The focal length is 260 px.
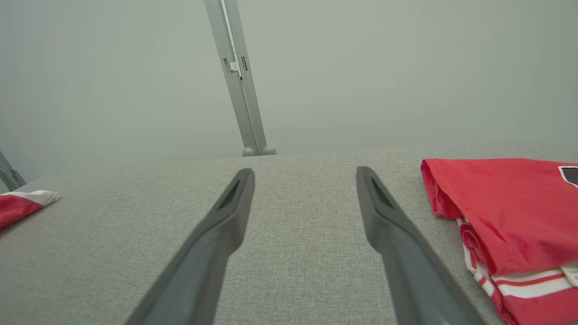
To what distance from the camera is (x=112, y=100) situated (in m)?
0.782

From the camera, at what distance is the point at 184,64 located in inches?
27.41

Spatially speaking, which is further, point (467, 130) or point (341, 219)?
point (467, 130)

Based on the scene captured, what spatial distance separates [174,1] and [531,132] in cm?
99.0

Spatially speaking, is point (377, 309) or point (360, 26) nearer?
point (377, 309)

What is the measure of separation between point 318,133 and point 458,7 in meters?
0.443

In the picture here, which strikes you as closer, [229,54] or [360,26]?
[360,26]

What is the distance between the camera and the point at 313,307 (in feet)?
0.682

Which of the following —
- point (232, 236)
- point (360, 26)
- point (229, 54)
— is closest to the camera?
point (232, 236)

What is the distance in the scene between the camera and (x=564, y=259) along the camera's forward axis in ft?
0.593

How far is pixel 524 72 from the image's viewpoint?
58.1 cm

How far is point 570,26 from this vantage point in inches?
20.37

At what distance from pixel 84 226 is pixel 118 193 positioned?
78mm

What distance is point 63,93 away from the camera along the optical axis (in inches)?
31.24

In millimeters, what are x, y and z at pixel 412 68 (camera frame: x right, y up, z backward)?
(307, 235, -616)

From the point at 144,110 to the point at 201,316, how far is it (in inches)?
33.89

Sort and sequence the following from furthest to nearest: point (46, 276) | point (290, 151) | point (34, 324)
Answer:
point (290, 151)
point (46, 276)
point (34, 324)

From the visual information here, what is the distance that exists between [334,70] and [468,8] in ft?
1.059

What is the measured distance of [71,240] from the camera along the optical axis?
1.058 ft

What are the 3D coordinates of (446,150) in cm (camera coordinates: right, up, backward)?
(25.4, 2.0, -40.2)

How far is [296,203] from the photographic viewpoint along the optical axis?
1.051 ft

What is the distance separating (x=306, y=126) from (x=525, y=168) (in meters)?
0.522

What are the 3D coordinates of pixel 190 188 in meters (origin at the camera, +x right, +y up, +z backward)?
(-0.148, -0.039, -0.392)
